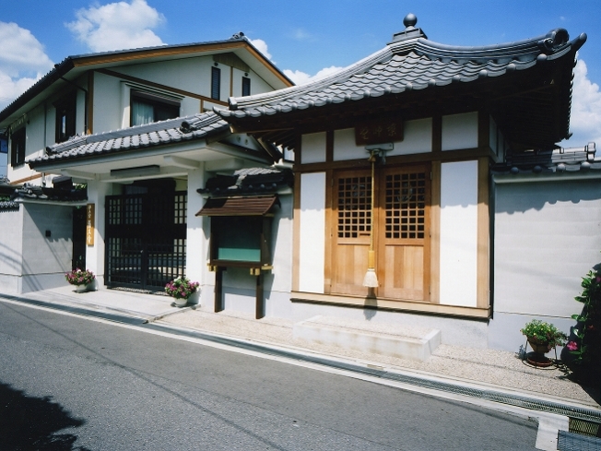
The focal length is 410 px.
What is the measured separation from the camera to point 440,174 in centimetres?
766

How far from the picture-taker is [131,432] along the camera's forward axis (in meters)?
4.16

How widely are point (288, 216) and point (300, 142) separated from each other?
1704 mm

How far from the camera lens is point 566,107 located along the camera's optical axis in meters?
7.80

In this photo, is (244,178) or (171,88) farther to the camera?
(171,88)

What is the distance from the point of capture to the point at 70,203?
539 inches

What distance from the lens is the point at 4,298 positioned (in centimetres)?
1227

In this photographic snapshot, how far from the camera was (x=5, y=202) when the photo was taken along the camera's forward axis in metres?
13.2

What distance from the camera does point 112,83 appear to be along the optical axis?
49.9ft

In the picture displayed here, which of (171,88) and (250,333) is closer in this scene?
(250,333)

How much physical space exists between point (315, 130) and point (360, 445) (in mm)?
6510

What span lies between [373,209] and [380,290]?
62.6 inches

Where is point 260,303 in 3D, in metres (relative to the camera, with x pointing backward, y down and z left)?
(-9.60, 1.84, 0.94)

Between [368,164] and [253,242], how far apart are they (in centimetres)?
323

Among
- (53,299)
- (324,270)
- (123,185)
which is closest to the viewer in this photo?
(324,270)

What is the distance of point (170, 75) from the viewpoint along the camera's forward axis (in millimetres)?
17311

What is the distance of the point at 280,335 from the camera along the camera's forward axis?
818 centimetres

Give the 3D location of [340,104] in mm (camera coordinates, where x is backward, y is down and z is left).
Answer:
(-7617, -2240, -743)

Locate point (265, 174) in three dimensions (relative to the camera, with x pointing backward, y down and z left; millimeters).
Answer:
(-9864, -1221, 834)

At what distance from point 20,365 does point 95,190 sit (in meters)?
8.10

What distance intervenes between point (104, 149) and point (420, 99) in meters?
8.16

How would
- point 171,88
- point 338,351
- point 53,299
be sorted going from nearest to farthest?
1. point 338,351
2. point 53,299
3. point 171,88

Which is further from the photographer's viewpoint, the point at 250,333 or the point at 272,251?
the point at 272,251
